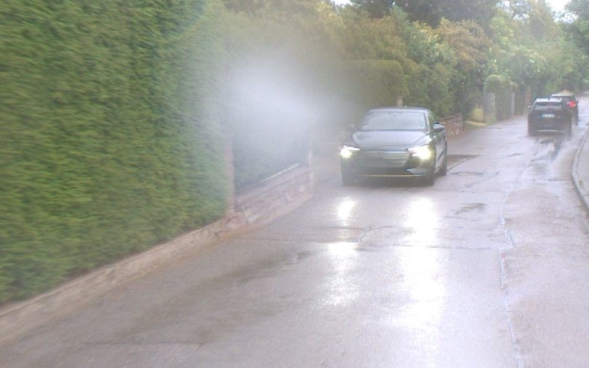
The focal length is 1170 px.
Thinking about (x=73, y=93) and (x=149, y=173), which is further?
(x=149, y=173)

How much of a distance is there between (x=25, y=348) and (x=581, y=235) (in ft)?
29.4

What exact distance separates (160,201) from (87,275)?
1.86 m

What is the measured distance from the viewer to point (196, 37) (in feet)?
41.1

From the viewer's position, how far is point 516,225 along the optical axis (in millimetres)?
15960

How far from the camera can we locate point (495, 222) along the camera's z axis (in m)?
16.4

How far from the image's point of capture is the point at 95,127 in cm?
950

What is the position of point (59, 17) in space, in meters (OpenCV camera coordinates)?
(-1.66, -1.14, 8.58)

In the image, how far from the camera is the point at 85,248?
949 centimetres

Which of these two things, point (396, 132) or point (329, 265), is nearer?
point (329, 265)

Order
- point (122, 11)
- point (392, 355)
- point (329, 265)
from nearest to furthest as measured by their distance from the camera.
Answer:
point (392, 355)
point (122, 11)
point (329, 265)

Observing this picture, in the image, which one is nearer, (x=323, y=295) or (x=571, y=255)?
(x=323, y=295)

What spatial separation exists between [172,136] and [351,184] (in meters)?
11.6

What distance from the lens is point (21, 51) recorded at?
26.0ft

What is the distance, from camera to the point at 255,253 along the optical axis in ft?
42.1

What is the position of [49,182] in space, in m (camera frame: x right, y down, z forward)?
(-1.72, -0.01, 8.62)

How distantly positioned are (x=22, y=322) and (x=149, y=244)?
3.18m

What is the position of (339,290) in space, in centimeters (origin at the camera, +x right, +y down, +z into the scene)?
(40, 91, 1046)

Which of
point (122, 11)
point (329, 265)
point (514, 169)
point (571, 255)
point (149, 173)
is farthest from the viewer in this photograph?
point (514, 169)

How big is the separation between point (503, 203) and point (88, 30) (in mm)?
11297

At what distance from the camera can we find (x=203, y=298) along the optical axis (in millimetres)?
10135

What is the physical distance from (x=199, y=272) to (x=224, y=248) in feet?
6.08

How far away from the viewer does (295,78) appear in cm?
1742
